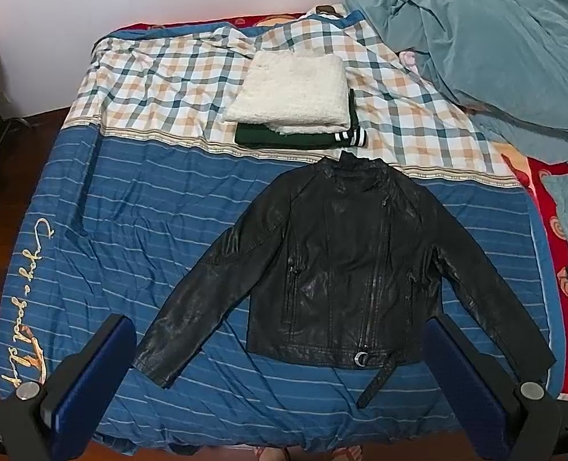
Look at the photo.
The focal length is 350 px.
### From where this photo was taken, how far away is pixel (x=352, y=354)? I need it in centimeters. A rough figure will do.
61 cm

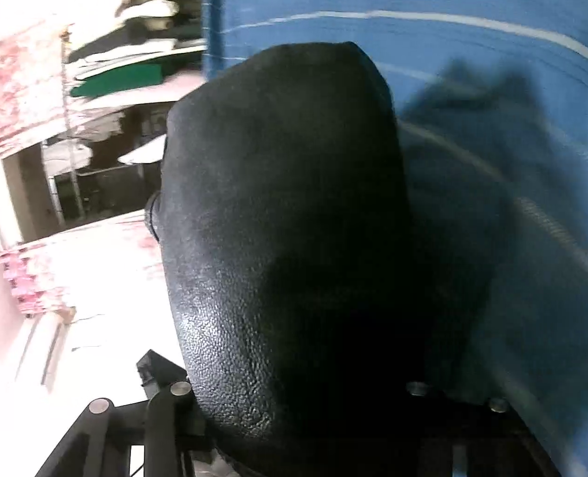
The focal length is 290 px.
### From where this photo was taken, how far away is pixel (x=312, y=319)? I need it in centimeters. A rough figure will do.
6 cm

